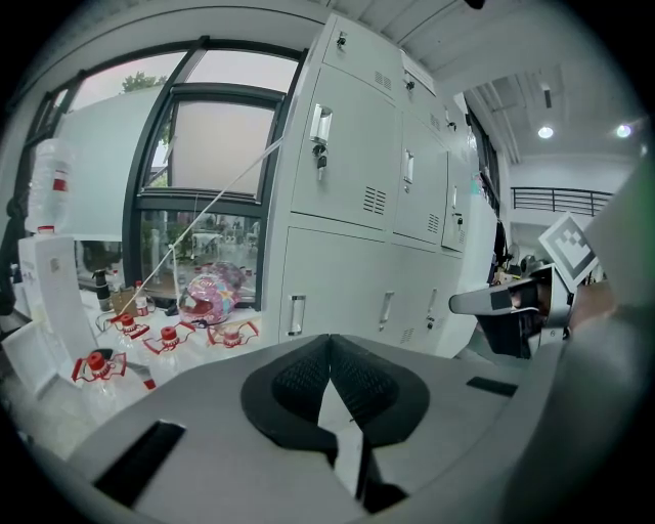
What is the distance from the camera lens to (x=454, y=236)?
62.8 centimetres

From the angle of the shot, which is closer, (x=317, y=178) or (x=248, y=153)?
(x=317, y=178)

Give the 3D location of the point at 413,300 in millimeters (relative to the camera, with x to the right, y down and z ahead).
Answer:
(347, 165, 566)

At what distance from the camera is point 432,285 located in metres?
0.609

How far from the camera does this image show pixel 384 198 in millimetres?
412

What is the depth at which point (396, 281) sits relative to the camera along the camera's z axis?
497mm

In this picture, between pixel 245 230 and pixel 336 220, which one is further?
pixel 245 230

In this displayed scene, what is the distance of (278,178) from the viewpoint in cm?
31.0

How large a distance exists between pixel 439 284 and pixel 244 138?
1544 millimetres

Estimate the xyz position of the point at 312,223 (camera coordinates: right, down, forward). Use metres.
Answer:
(-0.034, -0.081, 0.343)

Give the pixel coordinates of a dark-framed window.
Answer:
(210,154)

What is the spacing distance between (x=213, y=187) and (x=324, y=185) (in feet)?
3.306

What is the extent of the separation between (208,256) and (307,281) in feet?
3.207

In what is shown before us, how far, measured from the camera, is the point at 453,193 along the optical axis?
22.69 inches

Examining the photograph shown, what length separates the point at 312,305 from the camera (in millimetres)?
385

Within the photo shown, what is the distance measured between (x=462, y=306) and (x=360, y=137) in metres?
0.441

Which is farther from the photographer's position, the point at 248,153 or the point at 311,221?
the point at 248,153

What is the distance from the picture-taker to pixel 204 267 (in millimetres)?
934
